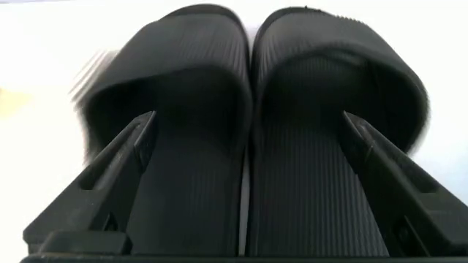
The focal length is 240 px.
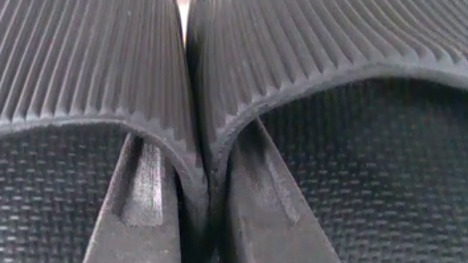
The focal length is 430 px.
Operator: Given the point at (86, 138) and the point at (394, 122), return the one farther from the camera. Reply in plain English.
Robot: It's the point at (394, 122).
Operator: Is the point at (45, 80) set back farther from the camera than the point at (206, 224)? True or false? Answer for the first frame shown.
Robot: true
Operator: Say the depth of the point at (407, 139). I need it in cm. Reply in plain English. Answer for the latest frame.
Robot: About 15.1 centimetres.
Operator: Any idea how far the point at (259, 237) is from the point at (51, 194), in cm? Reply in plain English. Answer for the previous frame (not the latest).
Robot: That's roughly 17.9 centimetres.
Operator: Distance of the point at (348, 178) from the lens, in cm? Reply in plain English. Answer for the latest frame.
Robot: Somewhere near 14.1 centimetres.
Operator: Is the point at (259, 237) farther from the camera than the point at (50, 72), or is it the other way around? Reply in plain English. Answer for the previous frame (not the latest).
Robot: the point at (50, 72)
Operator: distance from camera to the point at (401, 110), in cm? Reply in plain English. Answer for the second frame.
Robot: Looks like 15.4 centimetres.
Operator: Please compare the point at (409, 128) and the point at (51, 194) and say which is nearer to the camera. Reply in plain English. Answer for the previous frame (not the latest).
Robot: The point at (409, 128) is closer to the camera.
